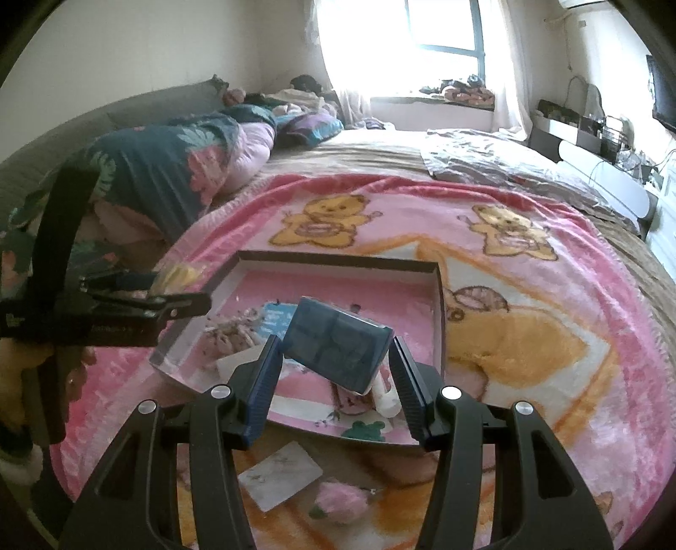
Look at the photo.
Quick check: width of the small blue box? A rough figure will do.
1 inch
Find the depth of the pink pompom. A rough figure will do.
5 inches
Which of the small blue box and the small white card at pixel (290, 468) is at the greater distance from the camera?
the small white card
